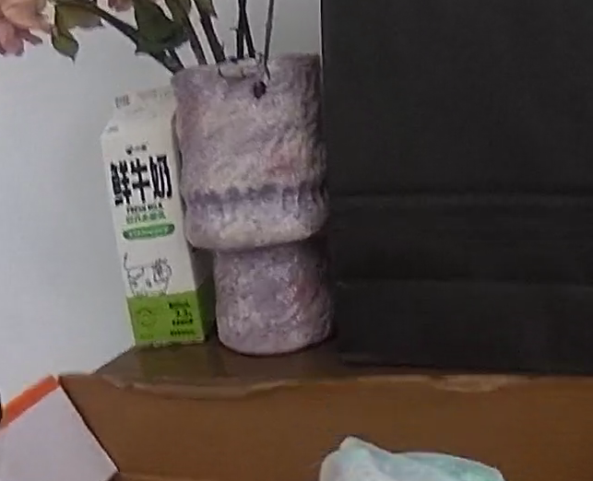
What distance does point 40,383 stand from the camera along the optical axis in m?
0.370

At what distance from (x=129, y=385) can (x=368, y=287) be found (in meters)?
0.209

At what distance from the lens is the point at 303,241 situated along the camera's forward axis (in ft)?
1.838

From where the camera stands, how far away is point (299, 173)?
0.536m

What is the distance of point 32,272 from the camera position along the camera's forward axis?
836 mm

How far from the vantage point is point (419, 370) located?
50.1 cm

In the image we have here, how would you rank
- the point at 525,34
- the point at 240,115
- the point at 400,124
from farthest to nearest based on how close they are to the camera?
the point at 240,115, the point at 400,124, the point at 525,34

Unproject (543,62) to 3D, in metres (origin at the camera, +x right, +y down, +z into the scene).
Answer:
(0.158, -0.123, 0.426)

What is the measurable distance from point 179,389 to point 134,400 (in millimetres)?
32

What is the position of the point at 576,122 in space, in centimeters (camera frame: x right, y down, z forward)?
(17.9, -8.3, 42.1)

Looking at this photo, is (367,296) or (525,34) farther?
(367,296)

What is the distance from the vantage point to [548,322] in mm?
454

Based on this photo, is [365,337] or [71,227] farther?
[71,227]

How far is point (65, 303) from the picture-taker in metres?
0.821

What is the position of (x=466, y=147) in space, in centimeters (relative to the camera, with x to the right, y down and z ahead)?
(11.5, -6.6, 46.3)

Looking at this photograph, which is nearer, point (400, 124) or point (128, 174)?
point (400, 124)

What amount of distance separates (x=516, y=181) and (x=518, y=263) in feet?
0.189

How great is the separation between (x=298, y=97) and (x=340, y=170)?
0.241 feet

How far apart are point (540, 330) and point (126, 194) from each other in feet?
1.227

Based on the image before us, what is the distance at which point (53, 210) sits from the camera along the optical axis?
0.795 m

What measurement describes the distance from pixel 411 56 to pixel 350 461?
0.390 m

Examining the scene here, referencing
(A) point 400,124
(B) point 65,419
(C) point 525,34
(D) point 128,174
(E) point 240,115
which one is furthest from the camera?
(D) point 128,174

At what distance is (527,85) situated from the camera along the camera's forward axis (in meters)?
0.434
